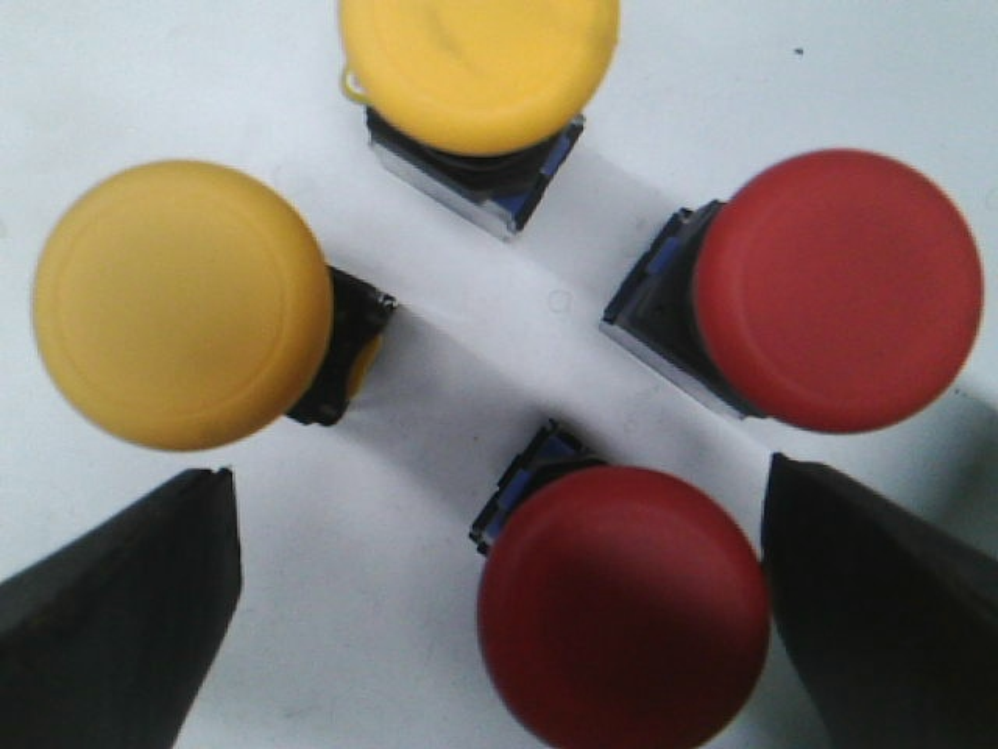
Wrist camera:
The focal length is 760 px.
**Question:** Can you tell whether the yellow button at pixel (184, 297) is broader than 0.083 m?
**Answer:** no

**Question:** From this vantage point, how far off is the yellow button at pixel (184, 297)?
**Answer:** 98 mm

